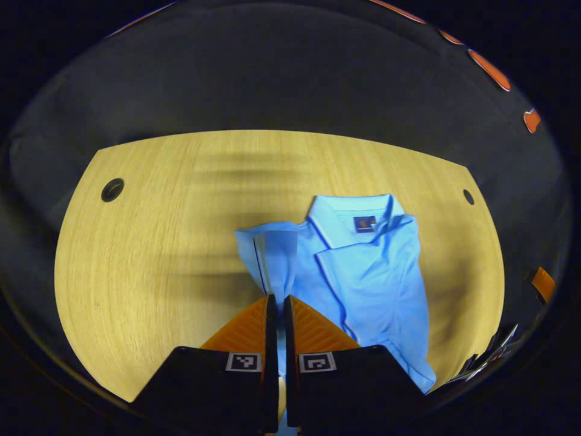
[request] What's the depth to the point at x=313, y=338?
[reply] 3.4 in.
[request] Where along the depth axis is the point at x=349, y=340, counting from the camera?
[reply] Depth: 3.2 in.
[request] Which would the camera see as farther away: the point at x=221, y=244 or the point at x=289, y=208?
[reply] The point at x=289, y=208 is more distant.
